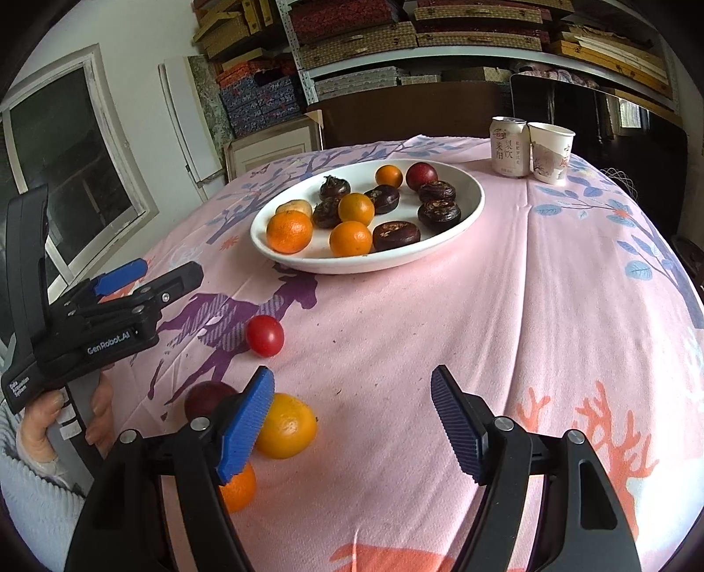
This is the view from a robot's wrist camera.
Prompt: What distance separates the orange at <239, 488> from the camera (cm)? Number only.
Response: 10

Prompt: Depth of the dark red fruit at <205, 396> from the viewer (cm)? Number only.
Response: 13

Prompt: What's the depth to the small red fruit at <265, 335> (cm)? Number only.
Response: 18

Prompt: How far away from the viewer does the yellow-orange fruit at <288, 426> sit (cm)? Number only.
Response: 12

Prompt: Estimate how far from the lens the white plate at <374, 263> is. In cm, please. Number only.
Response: 19

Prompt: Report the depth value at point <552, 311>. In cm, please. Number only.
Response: 15

